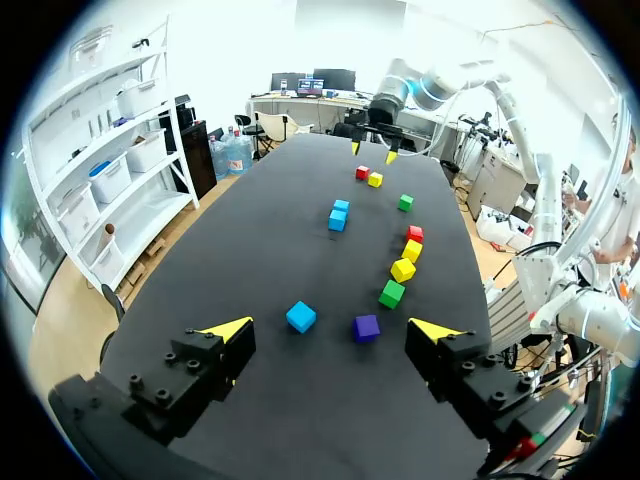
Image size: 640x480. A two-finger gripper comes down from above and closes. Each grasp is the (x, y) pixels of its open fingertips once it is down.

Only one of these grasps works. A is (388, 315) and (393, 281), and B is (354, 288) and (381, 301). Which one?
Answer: A

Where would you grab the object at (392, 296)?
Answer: [[376, 290], [403, 304]]

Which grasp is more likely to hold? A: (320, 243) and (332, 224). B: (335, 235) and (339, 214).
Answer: B

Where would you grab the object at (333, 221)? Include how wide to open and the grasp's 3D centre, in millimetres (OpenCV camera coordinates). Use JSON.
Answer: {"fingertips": [[325, 221], [348, 226]], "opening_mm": 51, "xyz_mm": [15, -45, 452]}

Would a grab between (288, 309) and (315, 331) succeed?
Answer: Yes

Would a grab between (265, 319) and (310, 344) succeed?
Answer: No

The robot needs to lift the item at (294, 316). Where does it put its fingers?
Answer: [[292, 343], [312, 300]]

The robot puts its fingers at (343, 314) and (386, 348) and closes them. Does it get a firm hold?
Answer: Yes

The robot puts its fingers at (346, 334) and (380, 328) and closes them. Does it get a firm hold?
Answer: Yes

